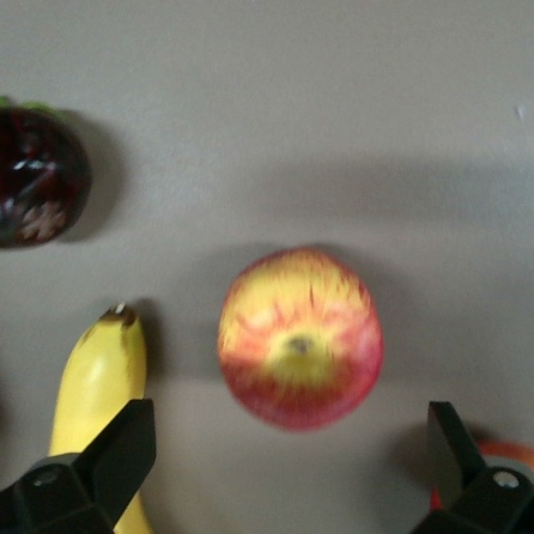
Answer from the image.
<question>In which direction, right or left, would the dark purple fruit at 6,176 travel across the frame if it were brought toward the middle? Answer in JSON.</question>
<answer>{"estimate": "right"}</answer>
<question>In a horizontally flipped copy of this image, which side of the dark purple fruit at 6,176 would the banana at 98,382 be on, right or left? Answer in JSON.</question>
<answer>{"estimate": "left"}</answer>
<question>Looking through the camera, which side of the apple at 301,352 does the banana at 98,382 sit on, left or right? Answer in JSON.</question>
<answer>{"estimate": "left"}</answer>
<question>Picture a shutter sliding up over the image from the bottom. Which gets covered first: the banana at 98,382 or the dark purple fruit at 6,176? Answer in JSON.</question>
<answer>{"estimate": "the banana"}</answer>
